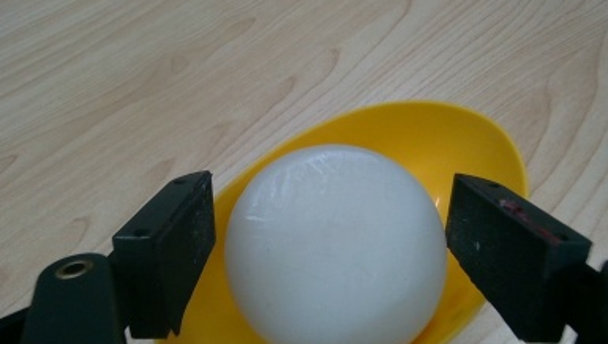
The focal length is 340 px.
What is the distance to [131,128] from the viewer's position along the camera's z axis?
19.3 centimetres

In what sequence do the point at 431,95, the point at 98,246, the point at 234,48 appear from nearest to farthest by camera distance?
the point at 98,246, the point at 431,95, the point at 234,48

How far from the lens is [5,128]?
0.20 meters

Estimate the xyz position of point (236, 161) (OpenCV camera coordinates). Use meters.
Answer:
(-0.036, -0.005, 0.180)

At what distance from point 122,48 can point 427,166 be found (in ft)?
0.67

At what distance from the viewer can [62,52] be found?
0.736ft

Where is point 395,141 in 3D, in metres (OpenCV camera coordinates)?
(0.035, -0.012, 0.131)

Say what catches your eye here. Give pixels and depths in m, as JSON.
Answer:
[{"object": "white ball", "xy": [334, 254], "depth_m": 0.072}, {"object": "yellow bowl", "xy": [438, 139], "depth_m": 0.128}]

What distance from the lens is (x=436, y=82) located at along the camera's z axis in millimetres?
195

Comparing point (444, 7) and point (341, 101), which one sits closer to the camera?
point (341, 101)

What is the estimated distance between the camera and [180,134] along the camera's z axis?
189mm

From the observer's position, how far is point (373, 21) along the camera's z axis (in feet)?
0.72

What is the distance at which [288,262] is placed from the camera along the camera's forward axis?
0.236 ft

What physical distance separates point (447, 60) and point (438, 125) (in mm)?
97

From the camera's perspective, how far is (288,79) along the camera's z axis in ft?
0.66

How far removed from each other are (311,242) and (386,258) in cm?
1.6

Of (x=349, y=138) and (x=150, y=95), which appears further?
(x=150, y=95)

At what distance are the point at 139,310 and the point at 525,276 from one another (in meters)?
0.08
